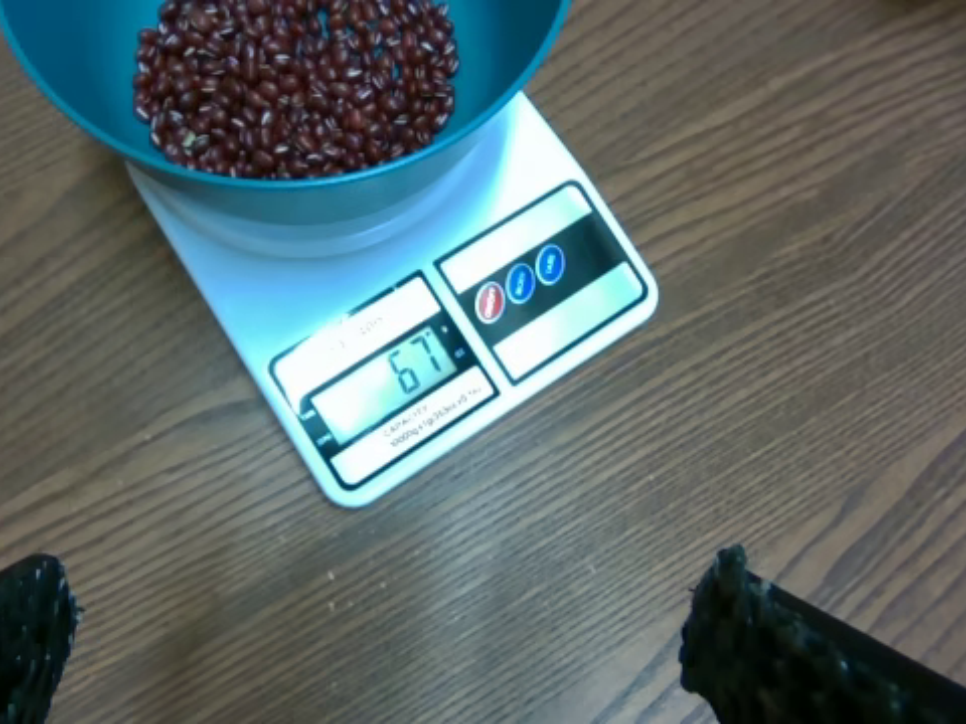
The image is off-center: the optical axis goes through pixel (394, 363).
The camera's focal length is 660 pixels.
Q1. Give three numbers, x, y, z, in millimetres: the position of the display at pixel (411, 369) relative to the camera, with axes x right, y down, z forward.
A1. [7, 2, 241]

